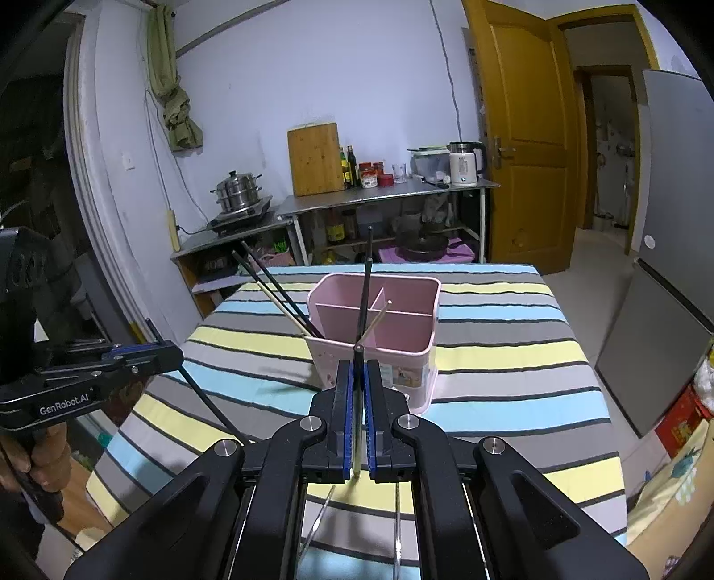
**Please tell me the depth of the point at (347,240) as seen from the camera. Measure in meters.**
1.679 meters

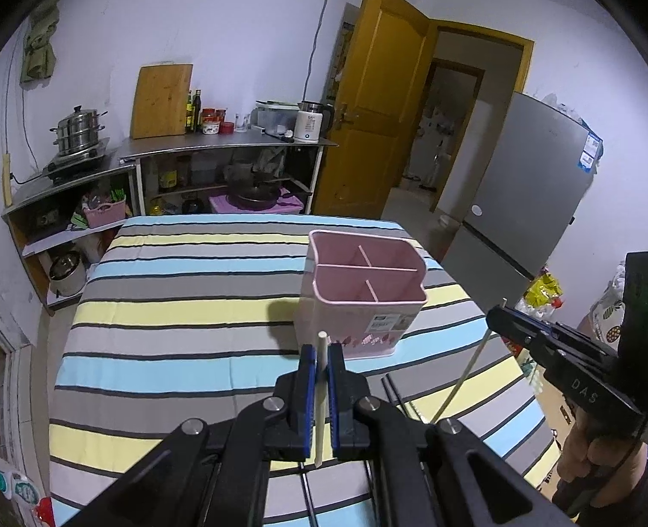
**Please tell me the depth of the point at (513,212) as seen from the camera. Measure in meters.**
0.973 meters

